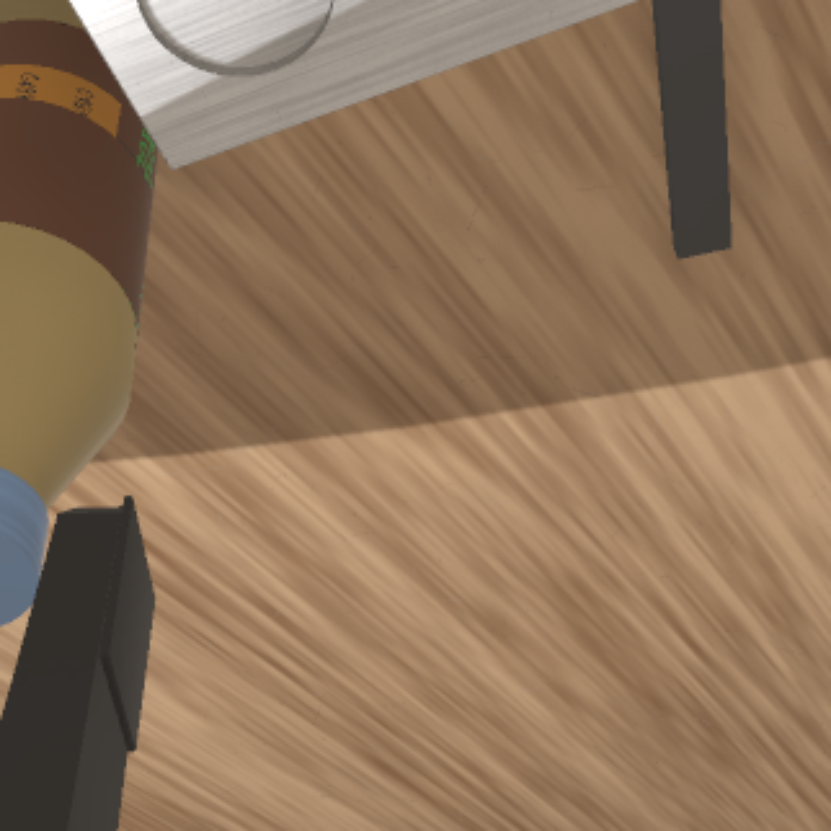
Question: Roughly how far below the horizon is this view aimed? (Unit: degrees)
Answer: 44°

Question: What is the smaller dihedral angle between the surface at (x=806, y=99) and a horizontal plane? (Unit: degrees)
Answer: 0°

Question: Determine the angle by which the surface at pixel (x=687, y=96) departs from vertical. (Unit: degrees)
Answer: 90°

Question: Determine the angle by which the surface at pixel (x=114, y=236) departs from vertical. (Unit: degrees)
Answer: 0°

